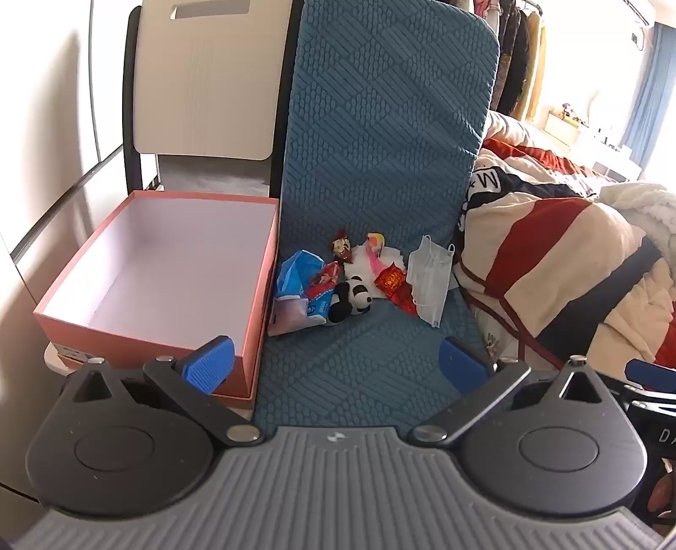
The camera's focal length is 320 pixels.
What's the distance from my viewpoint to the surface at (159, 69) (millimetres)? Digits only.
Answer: 423
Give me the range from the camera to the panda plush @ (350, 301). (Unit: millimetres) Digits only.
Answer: 507
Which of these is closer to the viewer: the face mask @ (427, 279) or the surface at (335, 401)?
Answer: surface at (335, 401)
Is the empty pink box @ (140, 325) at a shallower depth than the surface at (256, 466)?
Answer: No
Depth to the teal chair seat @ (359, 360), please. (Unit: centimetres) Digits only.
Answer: 46.8
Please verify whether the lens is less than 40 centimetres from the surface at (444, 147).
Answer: No
